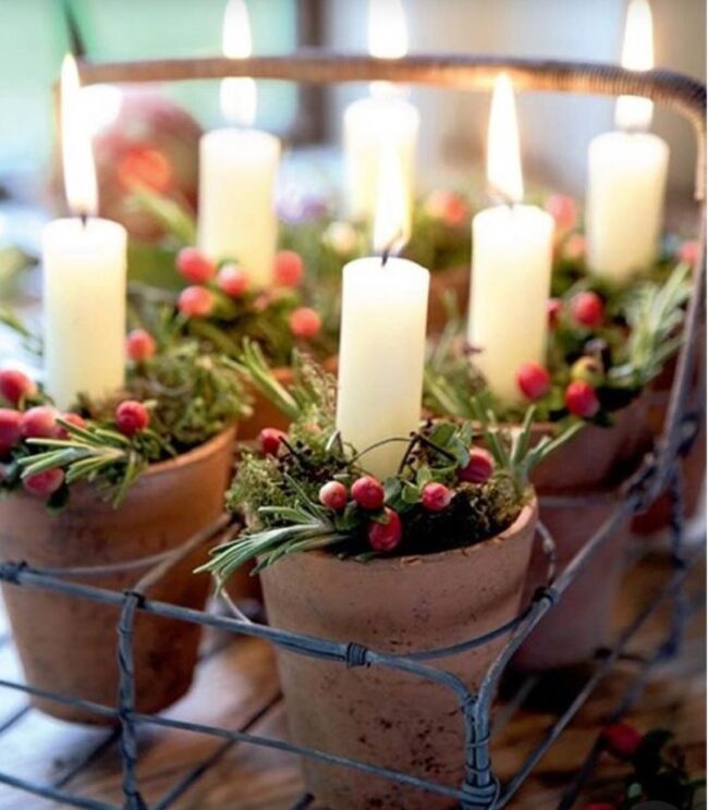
(1) I'd like to know which is nearer the camera: the spot at (86, 184) or the spot at (258, 144).
Solution: the spot at (86, 184)
(2) What is the Euclidean distance between the white pillar candle at (82, 272) and the spot at (172, 505)? [cm]
Solution: 8.3 centimeters
(3) From this vantage point, how far off is the terracotta pot at (392, 627)? [cm]
Solution: 66.2 centimeters
(4) What's the distance from my viewpoint to the white pillar candle at (82, 272)? [cm]
Solution: 73.8 centimeters
